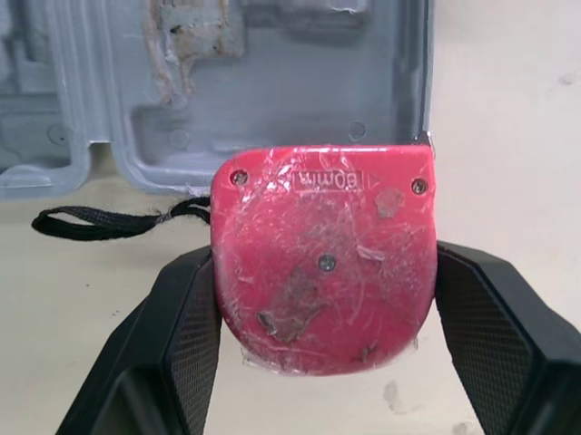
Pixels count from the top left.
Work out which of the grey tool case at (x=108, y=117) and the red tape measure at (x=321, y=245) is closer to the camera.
The red tape measure.
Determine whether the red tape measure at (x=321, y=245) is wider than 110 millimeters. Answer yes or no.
No.
